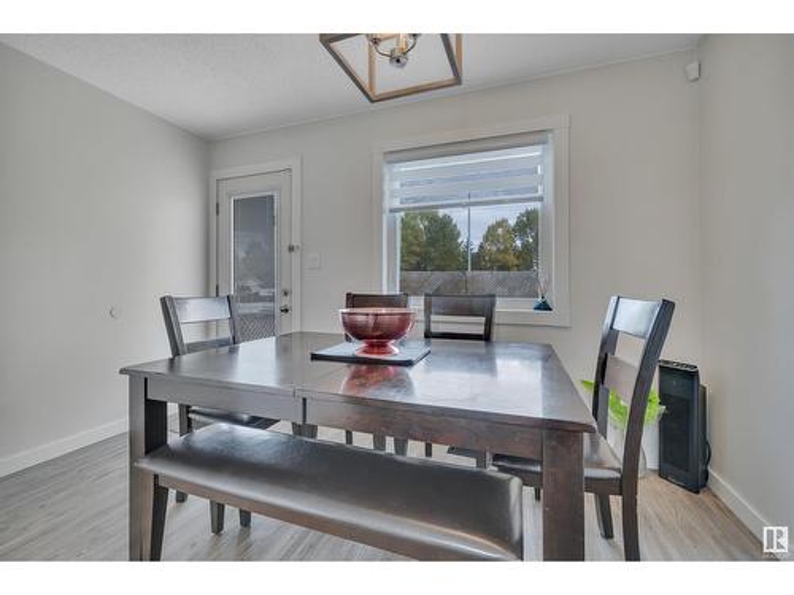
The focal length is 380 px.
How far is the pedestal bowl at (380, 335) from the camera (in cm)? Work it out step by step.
Endpoints: (339, 318), (413, 318)
Real size ≈ 25.2 cm
Size in the image = 413 - 339 = 74 px
Distance = focal length * real size / size in the image = 380 * 25.2 / 74 = 129.4 cm
